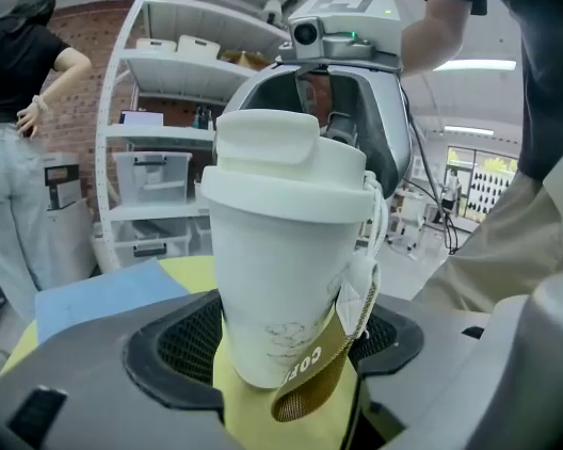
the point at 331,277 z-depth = 0.07 meters.
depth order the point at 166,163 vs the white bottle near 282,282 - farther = The point at 166,163.
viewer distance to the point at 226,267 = 0.07 meters.
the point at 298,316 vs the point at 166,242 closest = The point at 298,316.
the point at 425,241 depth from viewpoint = 2.12 meters.
